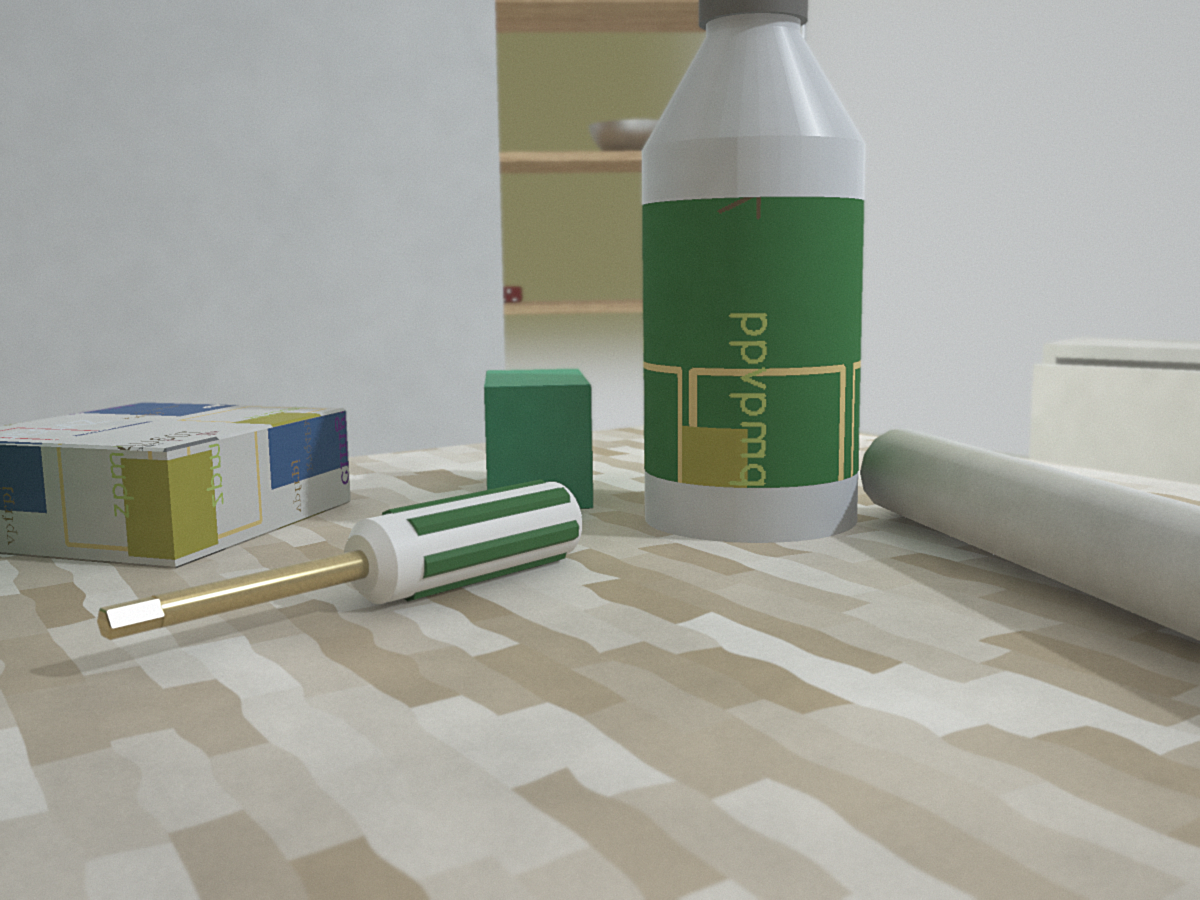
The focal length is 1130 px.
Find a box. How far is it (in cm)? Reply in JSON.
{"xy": [166, 480], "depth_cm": 28.2}
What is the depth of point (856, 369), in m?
0.313
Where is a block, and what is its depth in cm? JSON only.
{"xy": [539, 429], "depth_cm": 34.6}
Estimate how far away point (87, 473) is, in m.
0.290
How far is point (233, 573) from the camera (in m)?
0.282
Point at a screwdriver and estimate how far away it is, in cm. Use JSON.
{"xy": [391, 557], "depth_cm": 24.4}
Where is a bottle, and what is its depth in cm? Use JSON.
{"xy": [752, 289], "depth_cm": 29.4}
